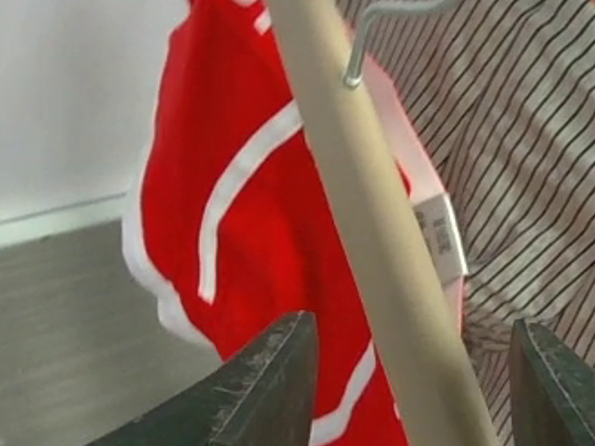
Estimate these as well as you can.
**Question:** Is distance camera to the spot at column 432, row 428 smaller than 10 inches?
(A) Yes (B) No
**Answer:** A

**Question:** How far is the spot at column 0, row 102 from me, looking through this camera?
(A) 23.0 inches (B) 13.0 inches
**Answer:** A

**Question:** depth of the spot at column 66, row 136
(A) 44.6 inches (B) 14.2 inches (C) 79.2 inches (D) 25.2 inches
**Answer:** D

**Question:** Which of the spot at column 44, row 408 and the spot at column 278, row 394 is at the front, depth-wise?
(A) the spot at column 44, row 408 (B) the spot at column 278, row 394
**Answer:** B

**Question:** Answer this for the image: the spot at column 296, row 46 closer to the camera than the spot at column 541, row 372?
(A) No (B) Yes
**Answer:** A

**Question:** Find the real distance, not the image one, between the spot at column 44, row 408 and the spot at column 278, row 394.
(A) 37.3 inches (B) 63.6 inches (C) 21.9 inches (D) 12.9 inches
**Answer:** C

